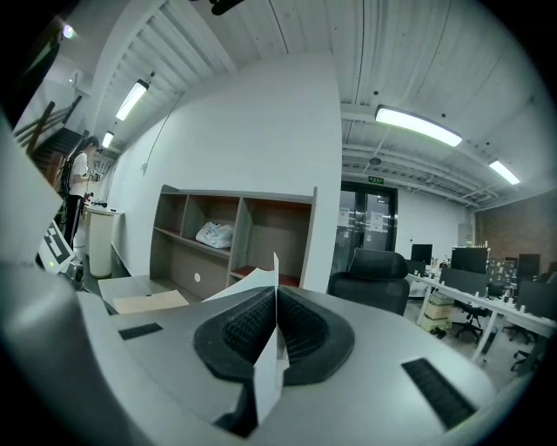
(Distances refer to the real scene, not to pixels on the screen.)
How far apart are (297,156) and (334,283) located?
67.3 centimetres

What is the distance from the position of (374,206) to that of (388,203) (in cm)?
40.9

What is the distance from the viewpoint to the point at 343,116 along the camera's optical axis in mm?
1264

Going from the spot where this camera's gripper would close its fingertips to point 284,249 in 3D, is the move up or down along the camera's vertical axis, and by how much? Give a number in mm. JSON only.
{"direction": "down", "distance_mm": 56}

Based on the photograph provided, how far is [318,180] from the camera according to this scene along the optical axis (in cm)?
51.9

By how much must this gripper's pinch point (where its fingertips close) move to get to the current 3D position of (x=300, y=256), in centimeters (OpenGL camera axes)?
(10.0, -7.9, -39.7)

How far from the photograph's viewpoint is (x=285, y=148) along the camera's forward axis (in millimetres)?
576

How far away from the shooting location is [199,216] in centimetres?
63.5

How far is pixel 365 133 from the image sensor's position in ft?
5.219

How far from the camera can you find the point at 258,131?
633 millimetres

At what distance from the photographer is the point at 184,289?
2.157 ft

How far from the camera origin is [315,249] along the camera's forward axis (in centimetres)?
48.9

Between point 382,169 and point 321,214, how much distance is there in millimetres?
3096

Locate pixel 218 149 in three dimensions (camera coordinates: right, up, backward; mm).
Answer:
(-350, 443, -695)

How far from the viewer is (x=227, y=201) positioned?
23.21 inches

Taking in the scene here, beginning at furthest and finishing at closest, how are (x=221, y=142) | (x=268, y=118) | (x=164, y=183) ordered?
(x=164, y=183) > (x=221, y=142) > (x=268, y=118)

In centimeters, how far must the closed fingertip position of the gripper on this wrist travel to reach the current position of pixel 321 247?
42.0

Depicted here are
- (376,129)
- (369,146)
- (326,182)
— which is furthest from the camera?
(369,146)

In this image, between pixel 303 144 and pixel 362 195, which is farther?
pixel 362 195

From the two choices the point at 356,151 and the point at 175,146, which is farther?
the point at 356,151

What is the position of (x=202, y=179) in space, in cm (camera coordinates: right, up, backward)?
(-44.2, 25.4, -69.8)

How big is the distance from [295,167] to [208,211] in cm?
50.3

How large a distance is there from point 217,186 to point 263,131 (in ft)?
1.286

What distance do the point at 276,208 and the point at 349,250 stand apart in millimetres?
2905

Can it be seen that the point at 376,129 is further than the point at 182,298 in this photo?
Yes

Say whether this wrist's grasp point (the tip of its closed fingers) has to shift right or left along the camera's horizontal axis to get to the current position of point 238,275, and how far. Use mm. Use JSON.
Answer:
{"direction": "left", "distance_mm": 128}

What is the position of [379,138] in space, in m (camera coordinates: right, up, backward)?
(1.627, 1.328, -1.555)
